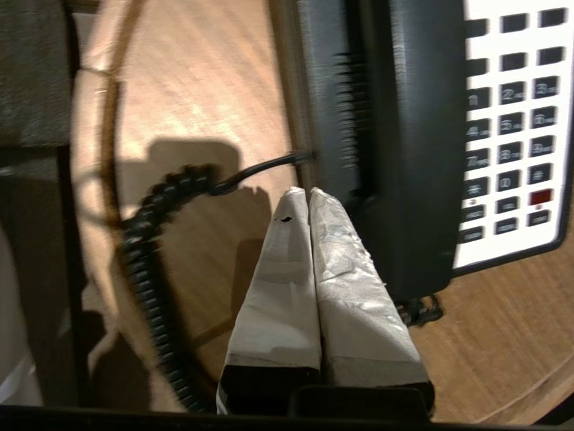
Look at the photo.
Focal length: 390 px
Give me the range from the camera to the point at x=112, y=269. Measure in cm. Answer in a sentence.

The camera sees the point at x=112, y=269 at a depth of 20.1 centimetres.

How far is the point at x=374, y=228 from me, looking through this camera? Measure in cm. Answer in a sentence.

The distance from the camera to the point at x=374, y=228 is 18.0 centimetres.

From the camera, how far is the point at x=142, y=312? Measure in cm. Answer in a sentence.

The estimated depth of the point at x=142, y=312 from the camera is 20.5 centimetres.

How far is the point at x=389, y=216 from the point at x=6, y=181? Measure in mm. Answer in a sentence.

A straight line from the point at x=389, y=216 to the point at x=6, y=181 would be 479 millimetres long.

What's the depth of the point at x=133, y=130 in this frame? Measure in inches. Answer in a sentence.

The camera is separated from the point at x=133, y=130 by 8.0 inches.

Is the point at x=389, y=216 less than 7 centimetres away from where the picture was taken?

no

